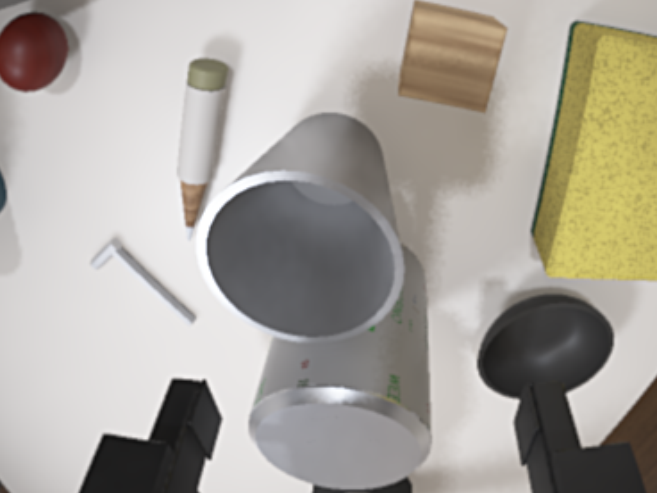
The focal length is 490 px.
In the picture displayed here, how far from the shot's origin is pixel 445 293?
0.268m

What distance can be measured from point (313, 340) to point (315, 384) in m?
0.020

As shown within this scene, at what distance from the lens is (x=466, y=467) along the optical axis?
1.221 ft

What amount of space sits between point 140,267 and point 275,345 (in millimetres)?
130

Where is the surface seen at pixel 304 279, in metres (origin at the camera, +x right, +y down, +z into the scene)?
(-0.010, 0.014, 0.203)

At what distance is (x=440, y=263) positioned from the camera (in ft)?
0.841

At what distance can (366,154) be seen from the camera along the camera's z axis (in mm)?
182

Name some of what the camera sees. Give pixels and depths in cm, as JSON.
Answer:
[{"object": "ball", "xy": [31, 52], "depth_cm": 18.3}, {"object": "bowl", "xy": [545, 345], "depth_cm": 27.6}, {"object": "marker", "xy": [199, 133], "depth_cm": 21.3}, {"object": "cup", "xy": [307, 234], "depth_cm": 22.3}, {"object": "hex key", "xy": [141, 277], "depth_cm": 28.5}, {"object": "cube", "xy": [450, 56], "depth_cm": 16.3}]

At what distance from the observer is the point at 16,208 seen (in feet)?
0.920

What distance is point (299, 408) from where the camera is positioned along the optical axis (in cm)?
16.7

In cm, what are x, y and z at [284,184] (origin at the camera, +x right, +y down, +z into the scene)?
(-2.1, -2.9, 23.0)

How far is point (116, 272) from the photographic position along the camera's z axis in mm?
296

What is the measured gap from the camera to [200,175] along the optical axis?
0.748 ft

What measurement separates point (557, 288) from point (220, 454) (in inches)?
12.65
